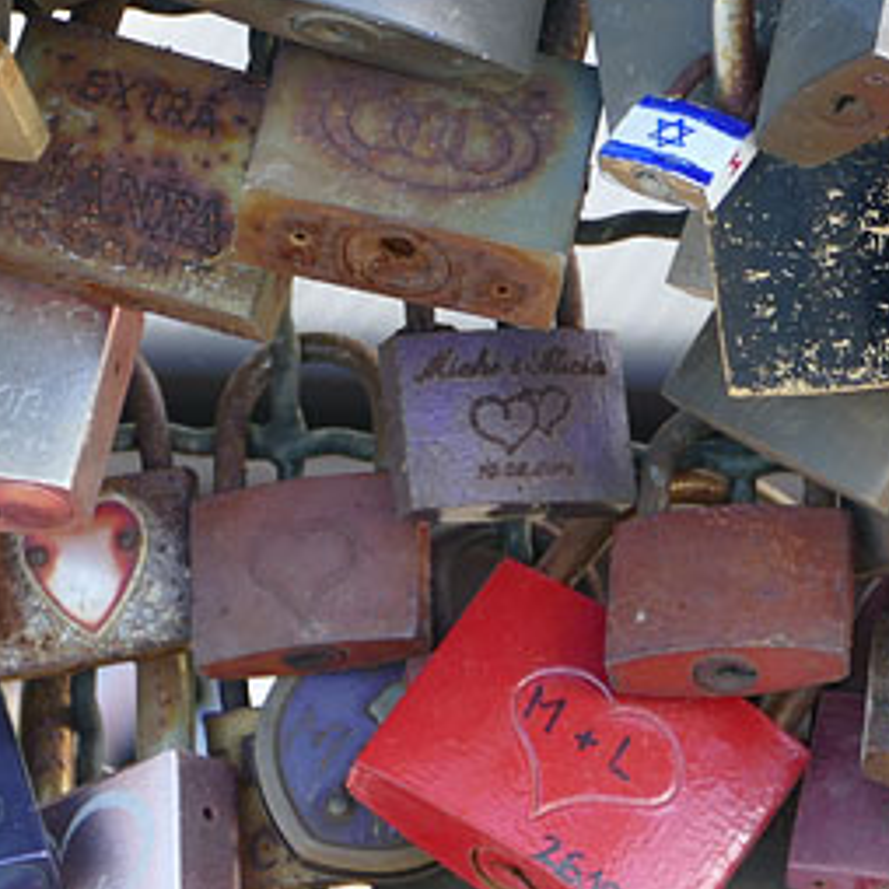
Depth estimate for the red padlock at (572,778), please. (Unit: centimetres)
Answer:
71.4 cm
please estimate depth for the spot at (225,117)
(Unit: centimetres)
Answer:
73.2 cm
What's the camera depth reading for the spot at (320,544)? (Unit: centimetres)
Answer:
73.8 cm
